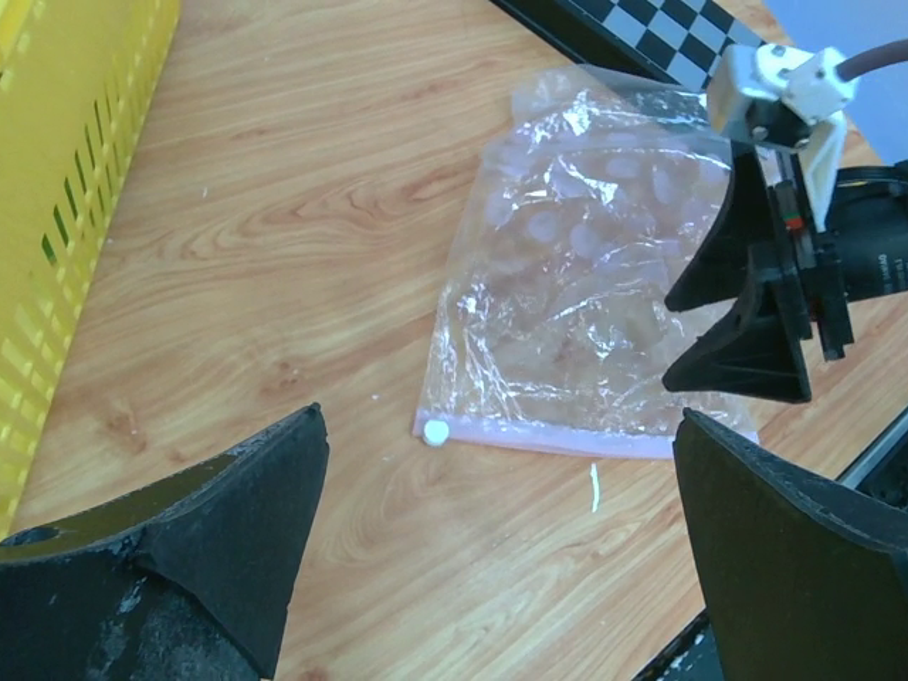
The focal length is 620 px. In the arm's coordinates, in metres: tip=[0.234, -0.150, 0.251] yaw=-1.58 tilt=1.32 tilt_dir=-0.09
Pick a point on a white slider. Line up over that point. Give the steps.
White slider: at (433, 432)
Going straight down, the gripper lands at: (369, 534)
Error right in the picture: about 0.033 m
Error up in the picture: about 0.064 m
Picture right, in the arm's axes = (cos(yaw), sin(yaw)) = (cos(-1.58), sin(-1.58)) = (-0.009, -1.000)
Picture up, in the arm's axes = (-sin(yaw), cos(yaw)) = (1.000, -0.009)
Move = error right * picture right + error up * picture up = 0.033 * (-0.009, -1.000) + 0.064 * (1.000, -0.009) = (0.064, -0.034) m
New position = tip + move = (0.234, -0.150) + (0.064, -0.034) = (0.298, -0.184) m
Distance to move = sqrt(0.064^2 + (-0.034)^2) = 0.072 m
Lined up before the move (within 0.02 m)? 0.072 >= 0.02, so no
